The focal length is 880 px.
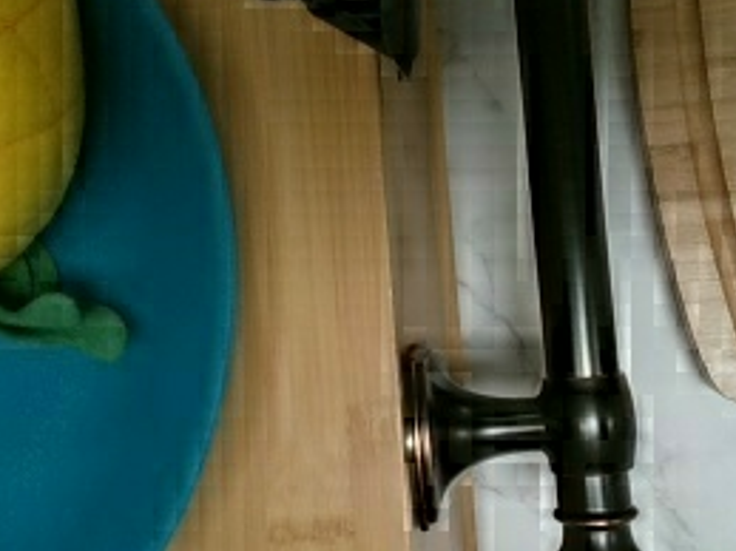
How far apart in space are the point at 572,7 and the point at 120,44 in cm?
12.6

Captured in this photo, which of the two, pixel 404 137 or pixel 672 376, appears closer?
pixel 404 137

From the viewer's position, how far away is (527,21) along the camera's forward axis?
254 millimetres

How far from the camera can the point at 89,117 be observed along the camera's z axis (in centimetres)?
23.2

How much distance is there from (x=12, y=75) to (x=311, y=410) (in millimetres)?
102

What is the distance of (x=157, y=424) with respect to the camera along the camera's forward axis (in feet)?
0.723

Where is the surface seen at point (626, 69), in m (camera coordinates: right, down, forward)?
(0.099, -0.079, 0.328)

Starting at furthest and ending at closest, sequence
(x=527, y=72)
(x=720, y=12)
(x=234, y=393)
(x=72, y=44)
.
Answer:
(x=720, y=12) → (x=527, y=72) → (x=234, y=393) → (x=72, y=44)

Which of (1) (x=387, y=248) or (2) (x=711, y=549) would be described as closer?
(1) (x=387, y=248)

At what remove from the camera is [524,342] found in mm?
341

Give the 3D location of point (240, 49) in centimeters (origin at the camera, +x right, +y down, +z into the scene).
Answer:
(-3.3, -5.8, 22.8)

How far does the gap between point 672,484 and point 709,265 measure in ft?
0.283

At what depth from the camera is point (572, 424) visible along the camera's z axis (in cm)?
24.8

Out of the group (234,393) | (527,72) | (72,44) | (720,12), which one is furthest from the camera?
(720,12)

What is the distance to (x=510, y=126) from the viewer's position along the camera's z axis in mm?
341

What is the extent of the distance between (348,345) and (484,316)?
132 mm

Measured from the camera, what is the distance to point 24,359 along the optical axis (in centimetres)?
24.3

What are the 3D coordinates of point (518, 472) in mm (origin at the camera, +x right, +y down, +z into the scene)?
(59, 77, 341)

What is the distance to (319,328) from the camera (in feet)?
0.733

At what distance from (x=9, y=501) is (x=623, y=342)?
0.703 feet

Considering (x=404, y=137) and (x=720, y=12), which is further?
(x=720, y=12)

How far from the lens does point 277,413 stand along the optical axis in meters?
0.226

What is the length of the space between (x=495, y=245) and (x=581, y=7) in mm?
113
